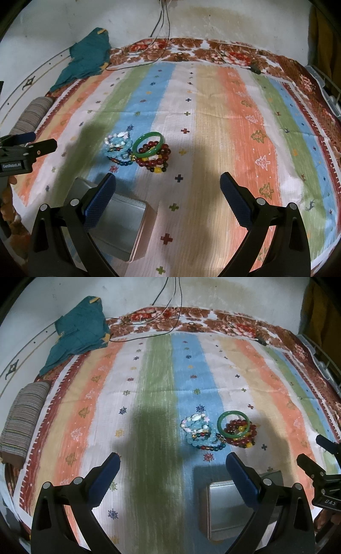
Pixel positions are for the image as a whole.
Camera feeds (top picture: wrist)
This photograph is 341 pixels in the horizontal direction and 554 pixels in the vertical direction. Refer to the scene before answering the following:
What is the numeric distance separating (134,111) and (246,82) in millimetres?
456

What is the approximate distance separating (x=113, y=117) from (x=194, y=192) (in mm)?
306

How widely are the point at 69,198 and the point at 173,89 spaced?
1.384ft

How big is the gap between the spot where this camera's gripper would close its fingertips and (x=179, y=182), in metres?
0.114

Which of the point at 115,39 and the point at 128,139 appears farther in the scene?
the point at 115,39

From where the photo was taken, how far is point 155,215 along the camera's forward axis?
18.7 cm

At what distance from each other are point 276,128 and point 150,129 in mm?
366

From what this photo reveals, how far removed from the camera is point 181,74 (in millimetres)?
496

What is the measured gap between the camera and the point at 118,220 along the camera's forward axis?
134 mm

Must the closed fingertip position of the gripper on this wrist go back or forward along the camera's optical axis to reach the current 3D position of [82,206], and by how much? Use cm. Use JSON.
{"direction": "back", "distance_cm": 7.1}

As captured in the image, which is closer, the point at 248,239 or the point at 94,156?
the point at 248,239

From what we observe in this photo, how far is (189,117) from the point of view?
334mm

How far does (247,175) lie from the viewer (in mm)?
228

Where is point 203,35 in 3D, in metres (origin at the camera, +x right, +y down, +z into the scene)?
(0.233, -0.722, 0.679)

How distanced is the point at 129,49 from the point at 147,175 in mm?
932

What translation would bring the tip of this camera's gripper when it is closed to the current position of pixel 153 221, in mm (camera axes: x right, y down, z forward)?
(-28, 93, 45)

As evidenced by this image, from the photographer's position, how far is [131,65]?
0.629m

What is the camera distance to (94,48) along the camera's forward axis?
688 millimetres

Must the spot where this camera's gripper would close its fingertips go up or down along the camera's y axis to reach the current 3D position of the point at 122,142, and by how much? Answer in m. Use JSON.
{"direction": "up", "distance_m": 0.029}

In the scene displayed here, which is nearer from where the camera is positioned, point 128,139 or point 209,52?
point 128,139

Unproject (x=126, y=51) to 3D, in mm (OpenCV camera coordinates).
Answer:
(-321, -645, 760)

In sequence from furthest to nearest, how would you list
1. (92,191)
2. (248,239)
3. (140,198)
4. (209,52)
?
(209,52) → (140,198) → (92,191) → (248,239)

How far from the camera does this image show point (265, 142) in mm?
268

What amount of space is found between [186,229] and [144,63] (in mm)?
734

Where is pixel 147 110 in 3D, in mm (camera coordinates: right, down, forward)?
(-66, -82, 367)

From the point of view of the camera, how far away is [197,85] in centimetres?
43.7

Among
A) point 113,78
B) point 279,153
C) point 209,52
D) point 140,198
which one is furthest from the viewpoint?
point 209,52
